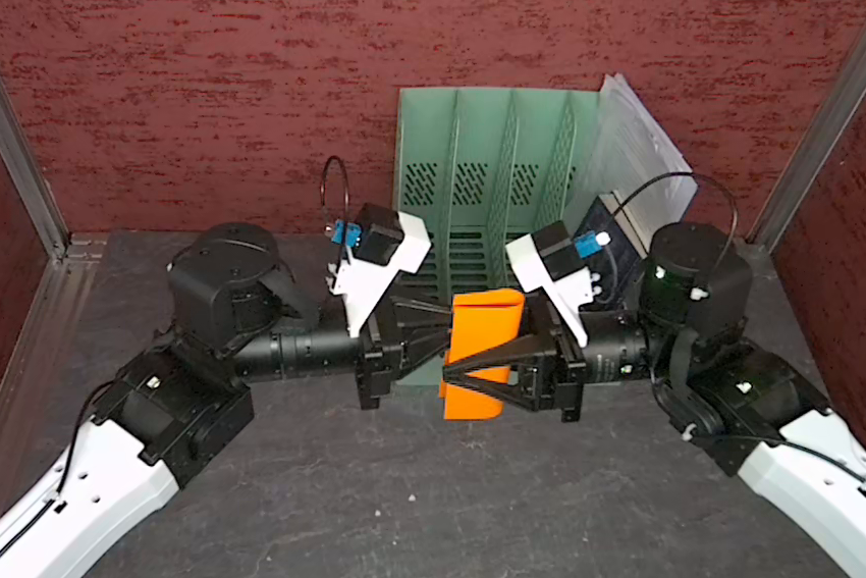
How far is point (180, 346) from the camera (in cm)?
52.0
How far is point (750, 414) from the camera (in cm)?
50.4
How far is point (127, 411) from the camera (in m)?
0.486
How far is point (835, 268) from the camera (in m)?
1.091
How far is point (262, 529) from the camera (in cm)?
91.8
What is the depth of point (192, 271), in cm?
47.1
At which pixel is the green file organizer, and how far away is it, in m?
(490, 166), 1.148 m
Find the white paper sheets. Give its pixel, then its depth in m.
(637, 163), 0.985 m
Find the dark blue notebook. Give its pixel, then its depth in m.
(597, 221), 1.041 m
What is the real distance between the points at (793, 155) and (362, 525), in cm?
85.7
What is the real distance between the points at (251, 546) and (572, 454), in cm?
43.4
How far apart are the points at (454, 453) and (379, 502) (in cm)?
12.2
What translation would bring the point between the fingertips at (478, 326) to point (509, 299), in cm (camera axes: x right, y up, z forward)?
2.1, 2.1, -2.0
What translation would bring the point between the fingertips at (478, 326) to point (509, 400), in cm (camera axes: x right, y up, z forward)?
2.5, -5.8, 0.3
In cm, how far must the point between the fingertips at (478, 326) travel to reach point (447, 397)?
6.6
